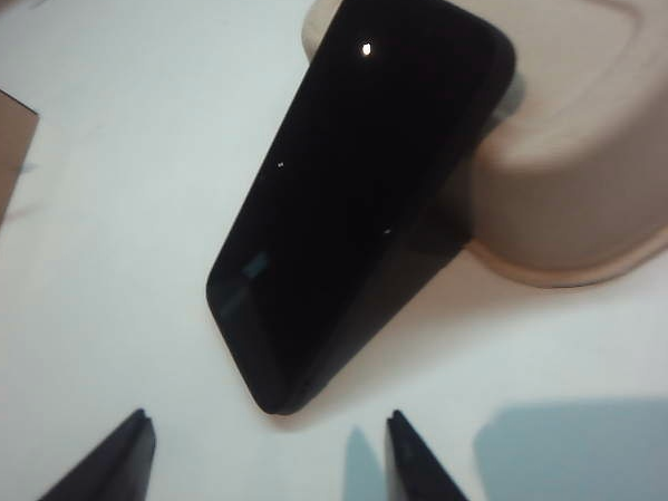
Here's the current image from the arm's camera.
<question>Is the pointing axis of your fingers within 5 cm of the glossy black slab phone at pixel 356,189?
A: No
B: Yes</question>
<answer>B</answer>
<question>how far forward along the approach axis is the pale beige moulded tray at pixel 579,155 relative to the finger tips
A: 2.1 cm
B: 7.5 cm
C: 14.3 cm
D: 3.9 cm</question>
<answer>B</answer>
<question>does the gripper need to shift left to line up with the pale beige moulded tray at pixel 579,155
A: No
B: Yes</question>
<answer>A</answer>
<question>How far must the end effector move forward until its tips are level with the glossy black slab phone at pixel 356,189?
A: 17.6 cm
B: 10.0 cm
C: 31.1 cm</question>
<answer>B</answer>
<question>which way in the cam pic up or down so the jaws face the pale beige moulded tray at pixel 579,155
A: down
B: up</question>
<answer>B</answer>
